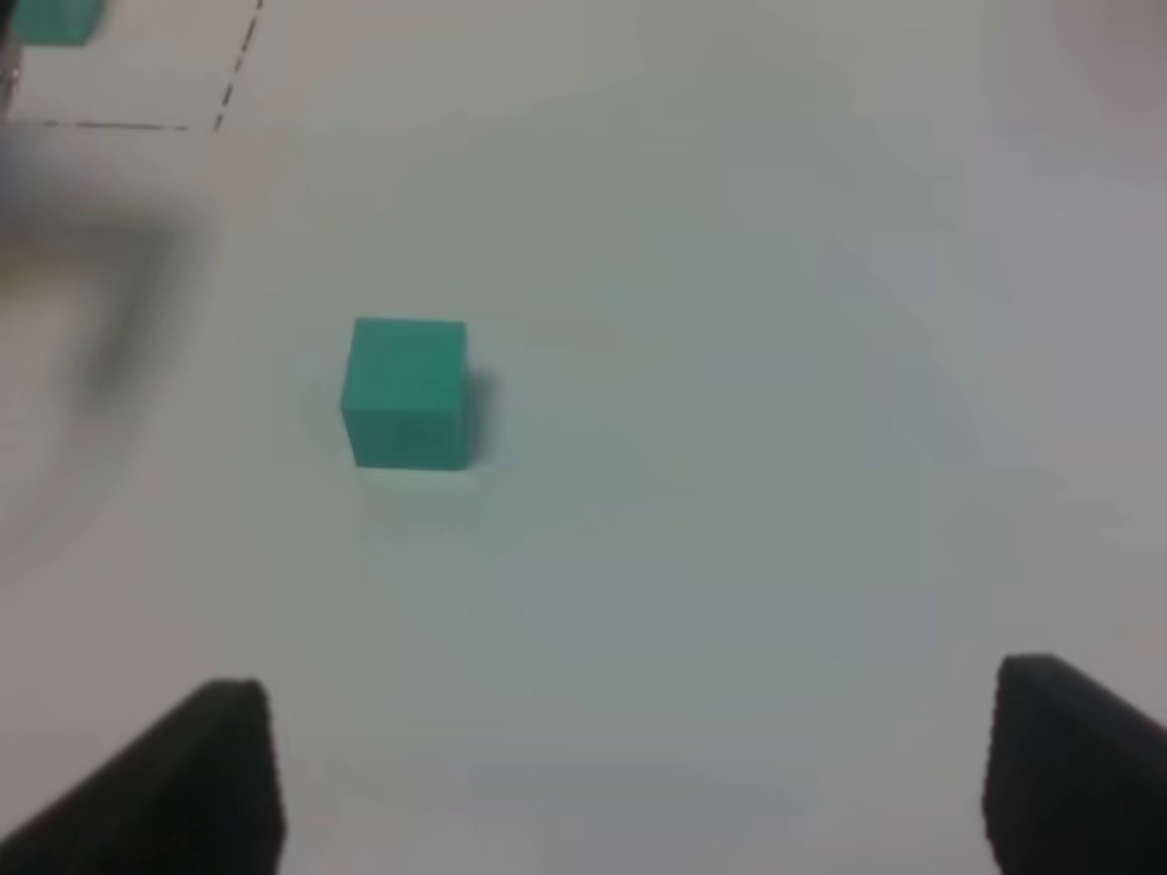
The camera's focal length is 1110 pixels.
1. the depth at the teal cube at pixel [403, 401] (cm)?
37.4 centimetres
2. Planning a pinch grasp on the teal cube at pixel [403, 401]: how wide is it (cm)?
4.1 centimetres
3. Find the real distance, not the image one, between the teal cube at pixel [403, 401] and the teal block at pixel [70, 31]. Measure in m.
0.294 metres
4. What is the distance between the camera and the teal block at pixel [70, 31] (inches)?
20.6 inches
